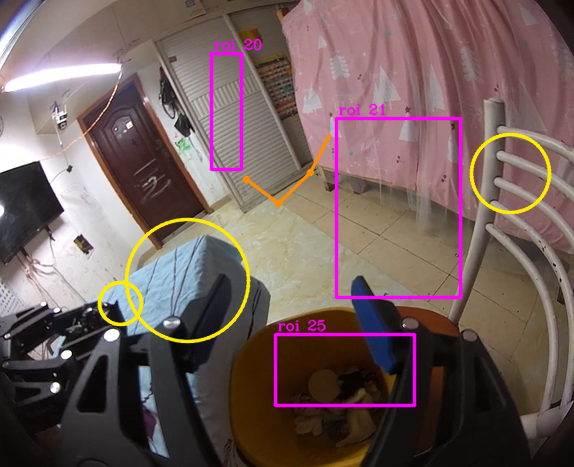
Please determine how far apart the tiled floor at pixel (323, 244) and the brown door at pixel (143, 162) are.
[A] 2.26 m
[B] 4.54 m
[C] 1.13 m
A

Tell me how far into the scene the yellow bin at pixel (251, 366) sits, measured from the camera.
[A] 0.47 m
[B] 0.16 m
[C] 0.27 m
C

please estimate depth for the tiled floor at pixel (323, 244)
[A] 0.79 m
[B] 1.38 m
B

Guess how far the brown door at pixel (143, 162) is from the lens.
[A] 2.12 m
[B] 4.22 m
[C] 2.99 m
A

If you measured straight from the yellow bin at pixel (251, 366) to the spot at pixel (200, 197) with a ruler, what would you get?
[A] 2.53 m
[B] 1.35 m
A

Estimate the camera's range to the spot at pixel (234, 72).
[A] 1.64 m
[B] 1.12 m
A

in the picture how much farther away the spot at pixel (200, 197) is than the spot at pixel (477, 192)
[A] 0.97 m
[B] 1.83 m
B

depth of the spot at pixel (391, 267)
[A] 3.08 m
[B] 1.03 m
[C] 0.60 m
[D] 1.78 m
B

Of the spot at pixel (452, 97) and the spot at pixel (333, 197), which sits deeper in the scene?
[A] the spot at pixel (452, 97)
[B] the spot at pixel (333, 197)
B

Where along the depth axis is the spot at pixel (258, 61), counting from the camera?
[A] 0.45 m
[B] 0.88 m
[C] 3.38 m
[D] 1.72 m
D

